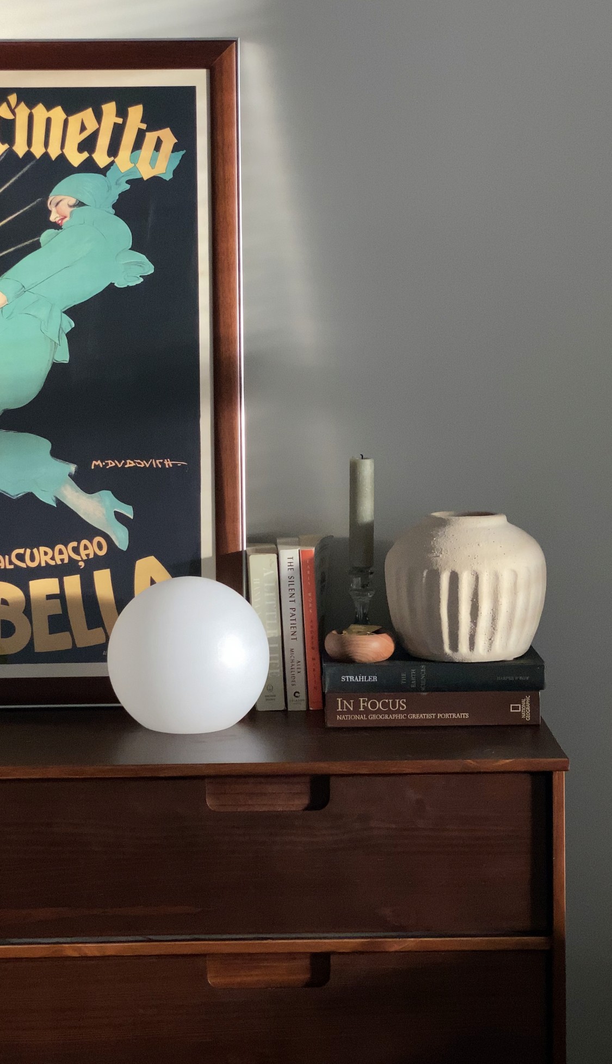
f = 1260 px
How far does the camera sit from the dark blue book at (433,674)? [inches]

63 inches

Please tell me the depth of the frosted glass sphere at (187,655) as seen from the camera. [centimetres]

155 centimetres

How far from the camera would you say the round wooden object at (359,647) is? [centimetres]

163 centimetres

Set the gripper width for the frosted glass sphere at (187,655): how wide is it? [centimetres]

20 centimetres

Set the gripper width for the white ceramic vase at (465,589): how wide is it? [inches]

8 inches

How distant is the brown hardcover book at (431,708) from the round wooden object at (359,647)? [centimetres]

12 centimetres

